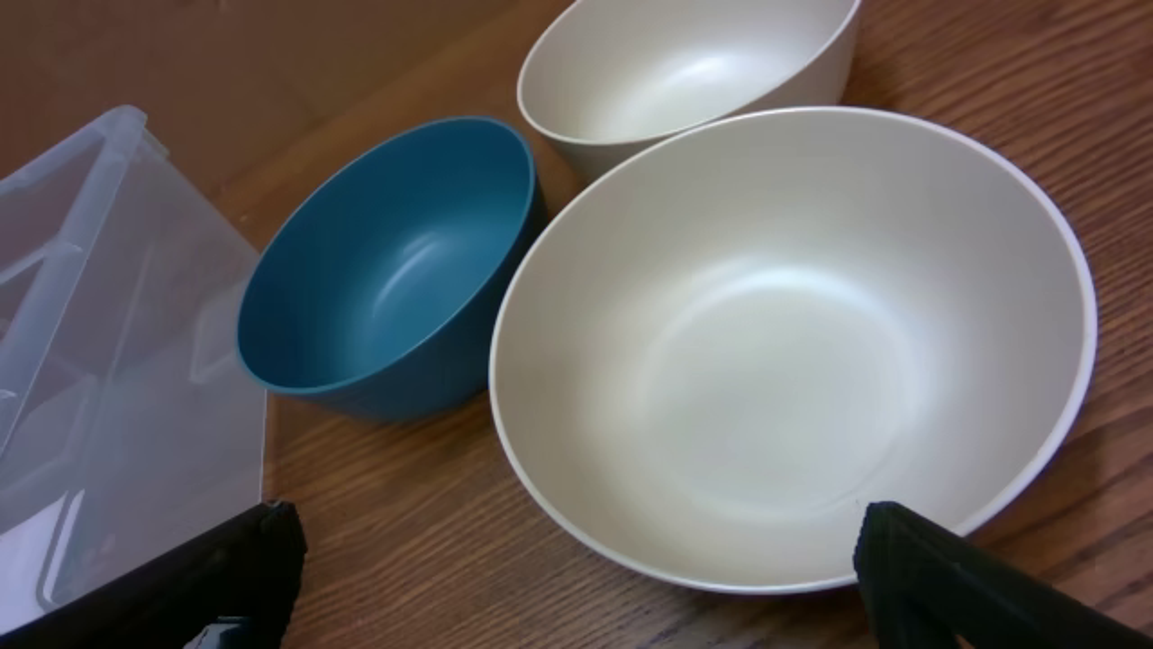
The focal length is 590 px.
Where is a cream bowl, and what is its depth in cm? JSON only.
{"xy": [791, 343], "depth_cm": 22.5}
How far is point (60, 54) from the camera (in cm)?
47.6
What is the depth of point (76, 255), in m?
0.24
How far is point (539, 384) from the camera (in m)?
0.21
